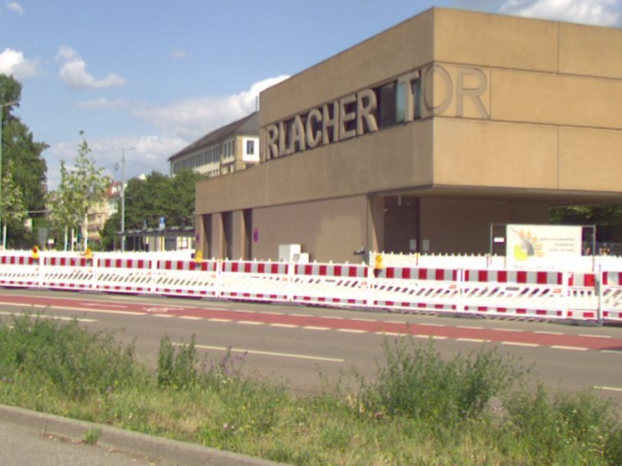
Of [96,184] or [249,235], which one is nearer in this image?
[96,184]

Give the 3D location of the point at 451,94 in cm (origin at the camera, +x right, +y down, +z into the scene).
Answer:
(370, -358, 2271)

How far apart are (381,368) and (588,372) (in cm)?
245

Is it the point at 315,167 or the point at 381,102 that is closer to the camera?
the point at 381,102

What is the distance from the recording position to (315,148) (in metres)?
29.4

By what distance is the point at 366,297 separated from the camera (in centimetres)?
2295

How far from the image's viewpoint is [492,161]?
23123 mm

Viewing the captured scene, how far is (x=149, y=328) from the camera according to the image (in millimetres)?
14338

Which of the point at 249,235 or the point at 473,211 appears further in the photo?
the point at 249,235

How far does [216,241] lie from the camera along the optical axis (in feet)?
128

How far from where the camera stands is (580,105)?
24419mm

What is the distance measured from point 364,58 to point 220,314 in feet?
38.5

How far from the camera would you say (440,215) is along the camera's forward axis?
26.7 m

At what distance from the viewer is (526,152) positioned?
23.7 m

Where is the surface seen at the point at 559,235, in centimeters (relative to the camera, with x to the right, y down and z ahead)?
(708, 9, 2502)

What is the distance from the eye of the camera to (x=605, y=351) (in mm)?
12321

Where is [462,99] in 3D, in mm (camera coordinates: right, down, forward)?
(4001, -3477, 22904)

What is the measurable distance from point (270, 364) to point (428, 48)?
14.2 metres

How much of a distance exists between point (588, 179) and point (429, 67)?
5751 mm

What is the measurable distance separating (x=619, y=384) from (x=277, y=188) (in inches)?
916

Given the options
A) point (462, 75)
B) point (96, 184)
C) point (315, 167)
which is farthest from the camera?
point (96, 184)

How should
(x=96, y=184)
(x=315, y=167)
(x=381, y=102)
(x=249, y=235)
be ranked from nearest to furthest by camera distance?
(x=381, y=102), (x=315, y=167), (x=96, y=184), (x=249, y=235)

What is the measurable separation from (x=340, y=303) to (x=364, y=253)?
5.54 metres
